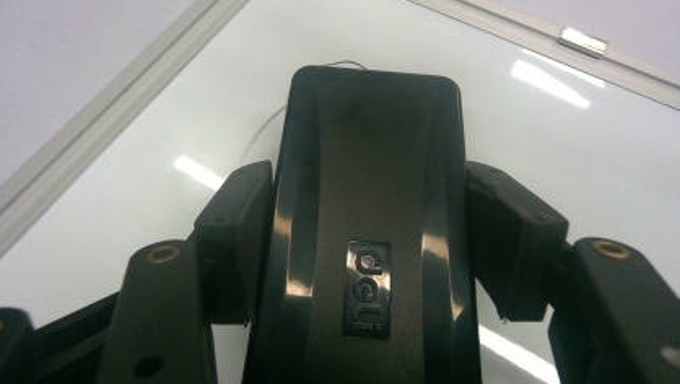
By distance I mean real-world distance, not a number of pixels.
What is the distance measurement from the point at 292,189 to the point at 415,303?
3.7cm

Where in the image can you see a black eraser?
[370, 225]

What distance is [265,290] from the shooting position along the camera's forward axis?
0.240 feet

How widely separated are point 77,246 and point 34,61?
8.8cm

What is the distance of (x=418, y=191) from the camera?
8.0 centimetres

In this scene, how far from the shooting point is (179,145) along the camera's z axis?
124mm

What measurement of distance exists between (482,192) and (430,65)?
82mm

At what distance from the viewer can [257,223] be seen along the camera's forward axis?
3.01 inches

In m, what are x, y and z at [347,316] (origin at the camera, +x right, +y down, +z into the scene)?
(0.001, 0.024, 0.069)

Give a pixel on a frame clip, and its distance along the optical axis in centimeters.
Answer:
(583, 39), 15.1 centimeters

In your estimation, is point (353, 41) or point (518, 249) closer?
point (518, 249)

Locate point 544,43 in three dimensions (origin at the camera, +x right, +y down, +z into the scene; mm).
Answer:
(88, -64, 152)

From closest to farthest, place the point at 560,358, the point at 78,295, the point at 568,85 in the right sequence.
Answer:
the point at 560,358 → the point at 78,295 → the point at 568,85

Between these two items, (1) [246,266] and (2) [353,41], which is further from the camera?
(2) [353,41]

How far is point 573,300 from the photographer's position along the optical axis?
0.063 m

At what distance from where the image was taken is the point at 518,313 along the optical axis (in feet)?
0.243

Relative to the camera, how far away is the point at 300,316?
7.0 centimetres

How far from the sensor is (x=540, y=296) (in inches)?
2.85

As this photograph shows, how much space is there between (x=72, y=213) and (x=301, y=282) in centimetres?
8.9
